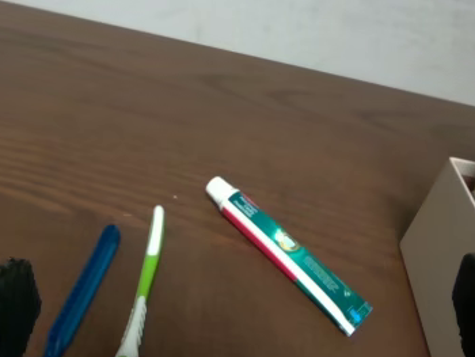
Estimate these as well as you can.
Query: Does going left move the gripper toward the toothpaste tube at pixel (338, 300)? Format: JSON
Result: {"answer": false}
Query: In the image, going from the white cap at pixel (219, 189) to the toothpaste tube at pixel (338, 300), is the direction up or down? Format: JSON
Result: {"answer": "down"}
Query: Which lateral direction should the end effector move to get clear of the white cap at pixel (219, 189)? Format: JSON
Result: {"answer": "right"}
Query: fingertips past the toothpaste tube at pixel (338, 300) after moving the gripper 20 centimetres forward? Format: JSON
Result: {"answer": true}
